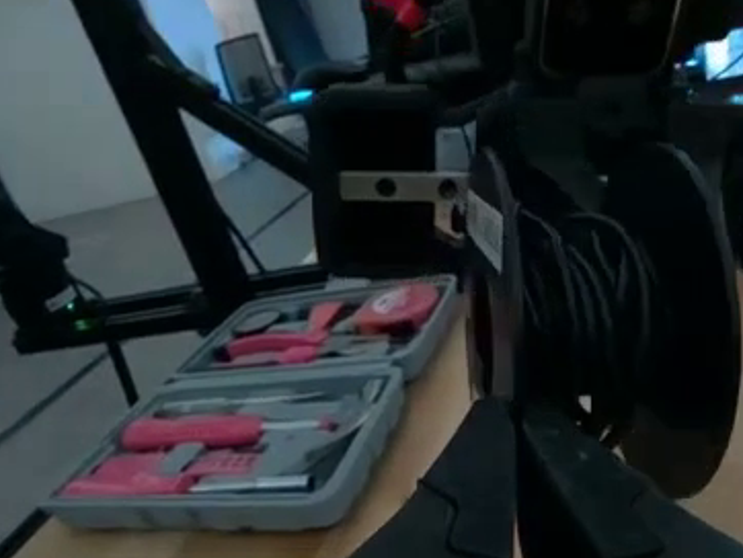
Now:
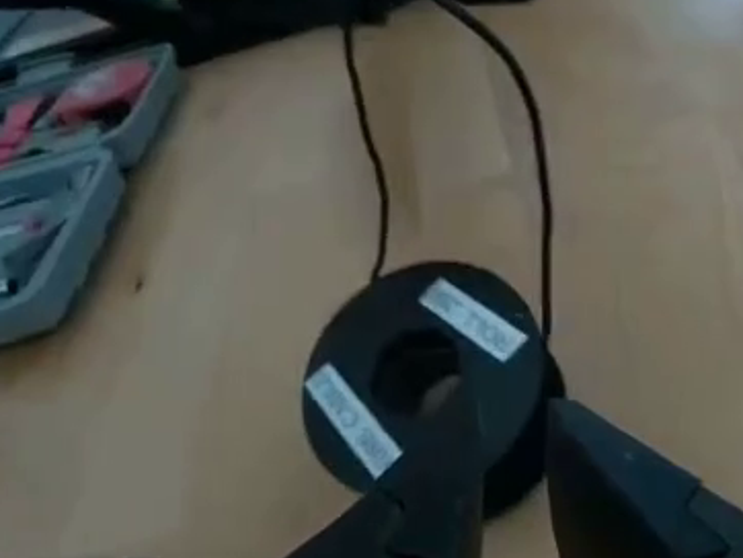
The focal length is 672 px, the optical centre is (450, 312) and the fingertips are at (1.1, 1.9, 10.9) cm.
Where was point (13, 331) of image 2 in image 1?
[302, 522]
